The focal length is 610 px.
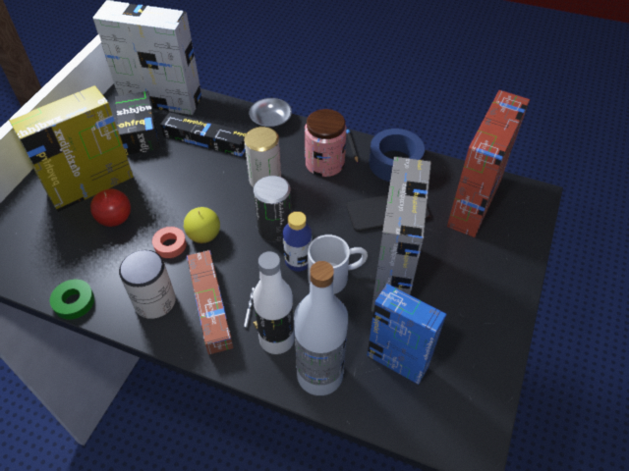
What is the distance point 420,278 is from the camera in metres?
1.12

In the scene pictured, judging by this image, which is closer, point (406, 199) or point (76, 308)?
point (406, 199)

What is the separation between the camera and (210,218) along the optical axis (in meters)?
1.13

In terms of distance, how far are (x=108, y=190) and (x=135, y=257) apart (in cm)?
21.5

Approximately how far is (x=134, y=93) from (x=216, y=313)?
23.27 inches

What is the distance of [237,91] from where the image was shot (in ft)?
9.44

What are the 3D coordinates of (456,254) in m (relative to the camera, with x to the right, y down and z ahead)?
(0.268, 0.036, 1.148)

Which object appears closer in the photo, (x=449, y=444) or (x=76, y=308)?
(x=449, y=444)

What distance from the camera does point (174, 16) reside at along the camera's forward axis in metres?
1.24

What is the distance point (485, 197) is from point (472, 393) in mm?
343

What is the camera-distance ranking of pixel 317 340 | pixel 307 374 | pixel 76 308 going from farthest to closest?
pixel 76 308 > pixel 307 374 > pixel 317 340

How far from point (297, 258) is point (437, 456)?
40.4 cm

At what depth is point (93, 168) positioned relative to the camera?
119.1 cm

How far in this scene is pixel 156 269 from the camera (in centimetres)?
99.4

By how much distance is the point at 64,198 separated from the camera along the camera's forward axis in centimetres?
119.7

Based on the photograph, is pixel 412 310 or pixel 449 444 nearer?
pixel 412 310

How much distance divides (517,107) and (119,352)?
4.579ft

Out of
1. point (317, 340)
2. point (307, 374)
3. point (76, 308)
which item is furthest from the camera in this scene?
point (76, 308)

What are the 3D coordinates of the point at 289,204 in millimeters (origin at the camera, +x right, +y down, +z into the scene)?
(-46, -56, 1105)

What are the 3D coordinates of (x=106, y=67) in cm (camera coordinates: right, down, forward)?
(-48.2, -39.1, 141.2)

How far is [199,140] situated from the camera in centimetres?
131.3

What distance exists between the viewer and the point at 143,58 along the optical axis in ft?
4.22

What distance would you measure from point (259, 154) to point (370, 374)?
0.46m
